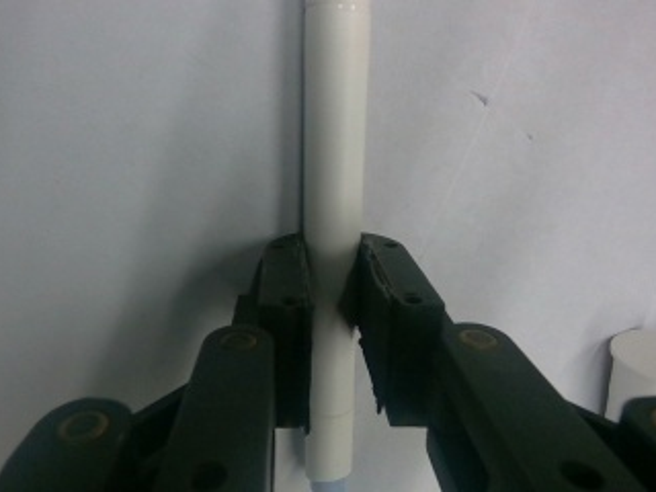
(1) how about the spot at pixel <423, 224>, is it farther than 0.05 meters from the camera
Solution: Yes.
(2) how about the white tube at <333, 154>, is it farther than 0.038 meters from the camera
Solution: Yes.
(3) how about the spot at pixel <378, 197>, is it farther than 0.06 meters from the camera
Solution: Yes.
(4) how about the spot at pixel <339, 224>, is it farther than 0.037 meters from the camera
Solution: Yes.
(5) how about the spot at pixel <134, 193>, is it farther than 0.2 meters from the camera
Solution: No.
(6) how about the spot at pixel <607, 206>, is it farther than 0.24 meters from the camera
Solution: No.
